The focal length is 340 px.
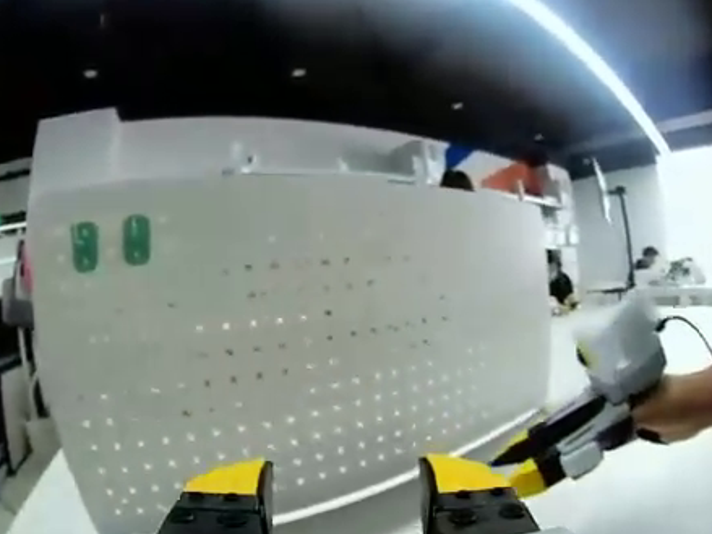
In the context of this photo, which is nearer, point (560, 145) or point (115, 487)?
point (115, 487)

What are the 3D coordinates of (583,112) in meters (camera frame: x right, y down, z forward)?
(2.688, -1.888, 3.142)

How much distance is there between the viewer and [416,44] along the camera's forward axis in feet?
7.230

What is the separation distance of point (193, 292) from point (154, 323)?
4.6cm

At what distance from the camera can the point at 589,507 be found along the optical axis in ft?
0.777

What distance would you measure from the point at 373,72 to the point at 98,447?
9.436ft

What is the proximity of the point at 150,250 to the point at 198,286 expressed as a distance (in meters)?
0.057

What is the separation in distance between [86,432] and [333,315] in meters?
0.280

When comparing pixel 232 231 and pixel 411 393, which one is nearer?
pixel 232 231

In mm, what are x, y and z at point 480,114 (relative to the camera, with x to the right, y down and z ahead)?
(1321, -1632, 3236)

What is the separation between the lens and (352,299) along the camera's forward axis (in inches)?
14.19

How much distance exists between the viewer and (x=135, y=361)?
25.3cm

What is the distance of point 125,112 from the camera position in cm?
215.4

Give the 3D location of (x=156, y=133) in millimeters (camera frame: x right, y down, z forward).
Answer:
(-1642, -1155, 2387)

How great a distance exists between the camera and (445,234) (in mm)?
429

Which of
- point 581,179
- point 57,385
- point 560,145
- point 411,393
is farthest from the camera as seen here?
point 581,179

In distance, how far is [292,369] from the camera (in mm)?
323

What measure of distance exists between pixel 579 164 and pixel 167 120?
5.587m

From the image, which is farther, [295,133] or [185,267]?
[295,133]

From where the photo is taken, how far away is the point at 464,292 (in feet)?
1.442

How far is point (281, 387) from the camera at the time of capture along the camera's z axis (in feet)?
1.039

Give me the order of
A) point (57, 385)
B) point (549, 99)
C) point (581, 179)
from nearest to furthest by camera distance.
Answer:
point (57, 385)
point (549, 99)
point (581, 179)

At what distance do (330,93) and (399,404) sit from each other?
9.242ft
